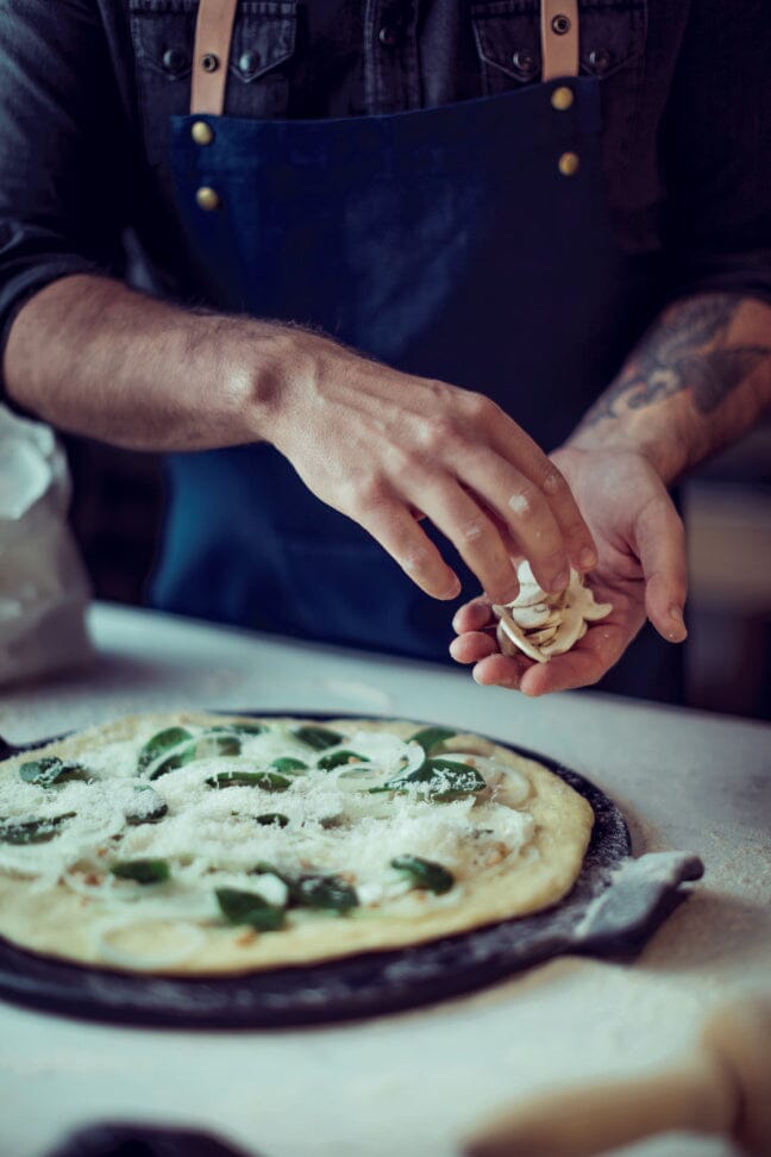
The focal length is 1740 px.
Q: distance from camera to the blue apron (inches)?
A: around 40.2 inches
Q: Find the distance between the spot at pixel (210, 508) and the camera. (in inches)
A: around 44.6 inches
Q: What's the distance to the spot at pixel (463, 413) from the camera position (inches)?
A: around 30.6 inches
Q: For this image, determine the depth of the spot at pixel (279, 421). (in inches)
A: around 32.3 inches
